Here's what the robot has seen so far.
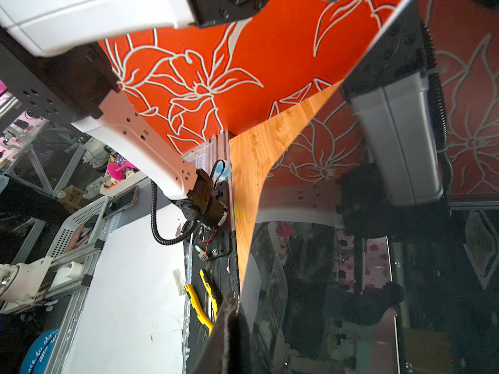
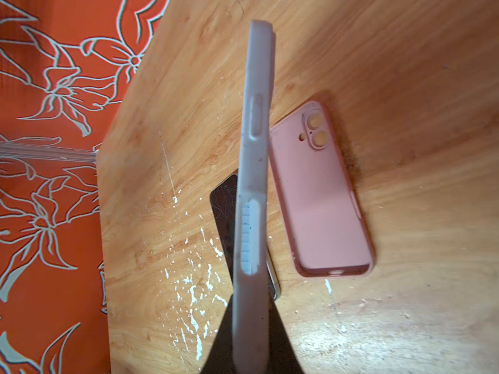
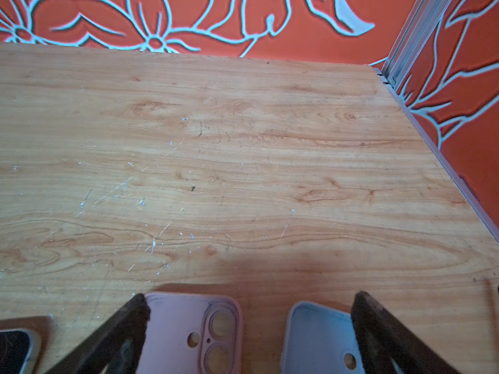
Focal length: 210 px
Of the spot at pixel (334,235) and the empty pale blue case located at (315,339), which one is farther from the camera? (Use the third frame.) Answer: the spot at pixel (334,235)
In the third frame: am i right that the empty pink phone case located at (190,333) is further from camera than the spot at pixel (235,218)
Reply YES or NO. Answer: NO
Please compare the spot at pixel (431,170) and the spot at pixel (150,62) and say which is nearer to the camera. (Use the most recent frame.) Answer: the spot at pixel (431,170)
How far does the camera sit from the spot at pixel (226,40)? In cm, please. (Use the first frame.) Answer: ~53.5 cm
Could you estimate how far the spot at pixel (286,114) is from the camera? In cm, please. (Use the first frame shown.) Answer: ~62.0 cm
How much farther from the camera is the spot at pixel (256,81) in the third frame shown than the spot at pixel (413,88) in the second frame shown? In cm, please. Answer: 18.0 cm
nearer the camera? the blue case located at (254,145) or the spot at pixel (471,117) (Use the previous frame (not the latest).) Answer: the blue case located at (254,145)
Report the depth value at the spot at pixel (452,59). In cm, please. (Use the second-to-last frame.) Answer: ~13.8 cm
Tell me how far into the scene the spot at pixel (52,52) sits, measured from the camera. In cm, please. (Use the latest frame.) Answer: ~34.7 cm
